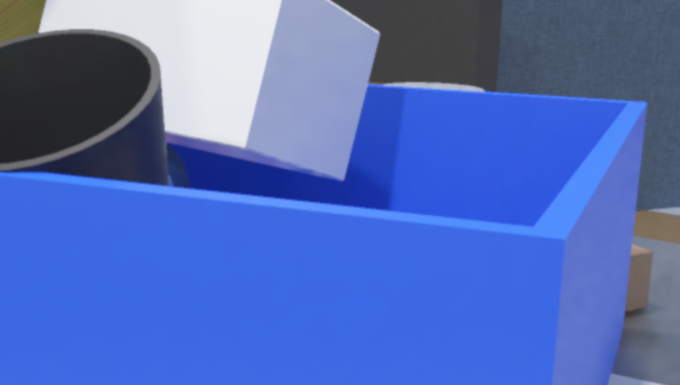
Between the spot at [64, 255] and the spot at [265, 89], the one lying at greater depth is the spot at [265, 89].
The depth of the spot at [339, 256] is 236 millimetres.
Judging by eye, the box at [231, 54] is 413 millimetres from the camera.
The distance from the camera to the spot at [541, 330] is 221 millimetres.
The estimated depth of the spot at [516, 159] from the camera is 511 millimetres.
The spot at [484, 205] appears at a camera distance of 522 millimetres.
The distance from the box at [231, 54] to the spot at [429, 171] is 156 millimetres.
